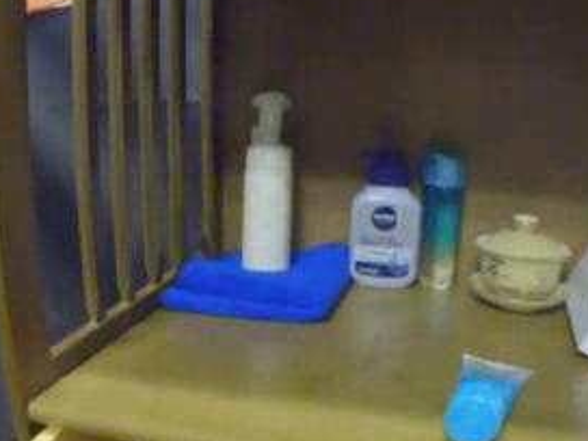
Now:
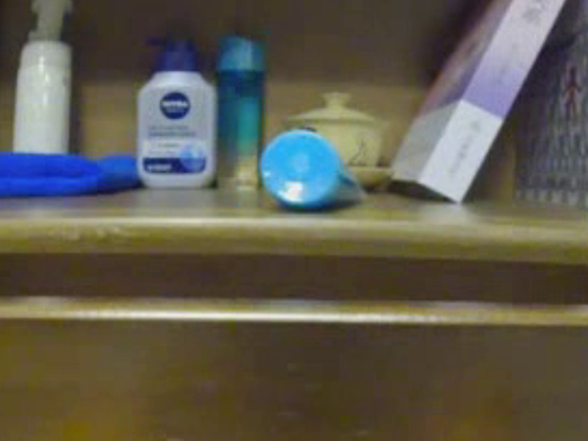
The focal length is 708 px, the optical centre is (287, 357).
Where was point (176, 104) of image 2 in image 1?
[385, 217]
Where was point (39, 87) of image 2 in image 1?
[265, 195]
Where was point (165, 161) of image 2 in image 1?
[374, 265]
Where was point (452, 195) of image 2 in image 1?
out of view
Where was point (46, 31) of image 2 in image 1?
[267, 131]
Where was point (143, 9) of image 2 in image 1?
[357, 110]
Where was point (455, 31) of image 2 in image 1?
out of view
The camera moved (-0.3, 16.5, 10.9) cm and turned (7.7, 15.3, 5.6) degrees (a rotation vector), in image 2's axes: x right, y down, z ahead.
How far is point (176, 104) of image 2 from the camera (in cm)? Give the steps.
In image 1: (385, 217)
Lens distortion: too large to triangulate
Estimated depth ~ 50.9 cm
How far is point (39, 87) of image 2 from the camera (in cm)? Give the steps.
In image 1: (265, 195)
Lens distortion: too large to triangulate
Estimated depth ~ 49.4 cm
